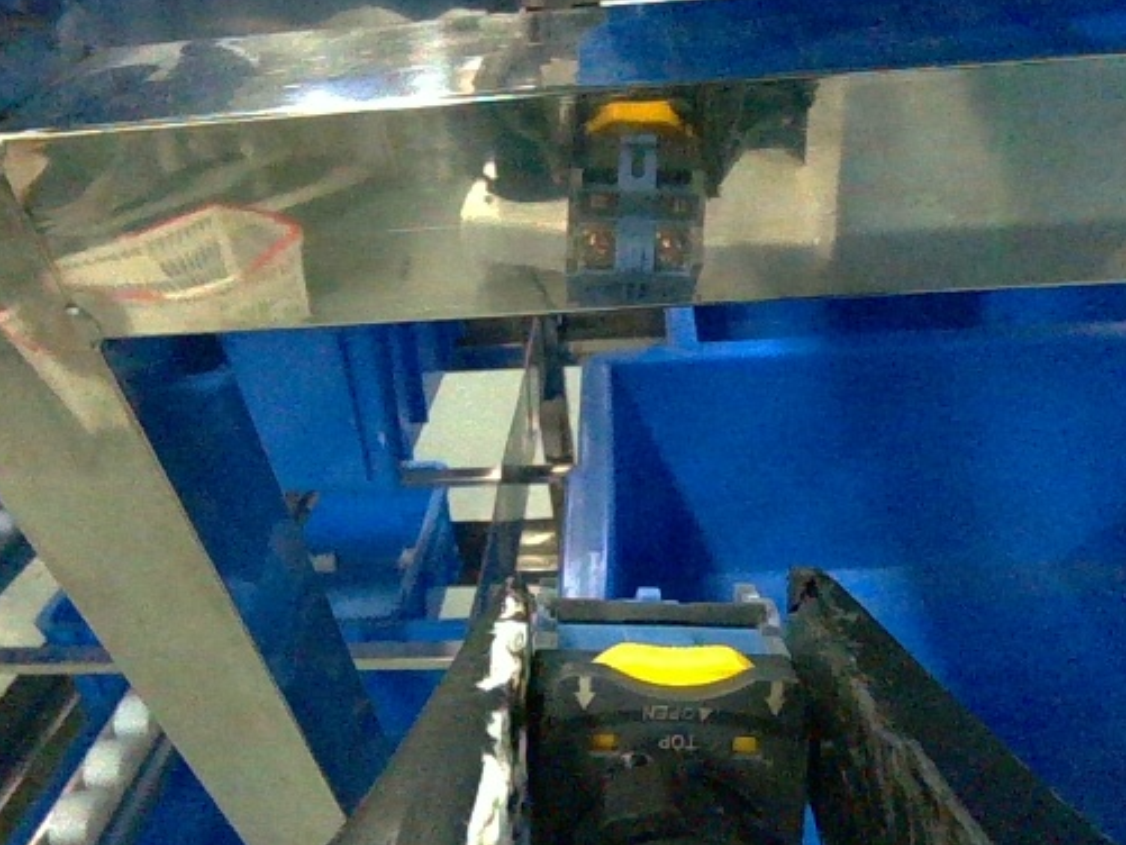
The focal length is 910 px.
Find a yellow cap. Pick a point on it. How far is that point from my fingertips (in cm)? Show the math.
Where the fingertips would meet: at (663, 604), depth ≈ 10.0 cm
Yellow cap: at (666, 673), depth ≈ 8.8 cm
Forward = object depth - fingertip depth = 8.8 - 10.0 = -1.2 cm
Right of the fingertips ≈ -0.1 cm
Down from the fingertips ≈ 0.4 cm
Total distance = √(forward² + right² + down²) = √((-1.2)² + (-0.1)² + 0.4²) = 1.3 cm
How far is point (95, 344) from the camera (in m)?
0.163
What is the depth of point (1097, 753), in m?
0.491
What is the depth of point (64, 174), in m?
0.143
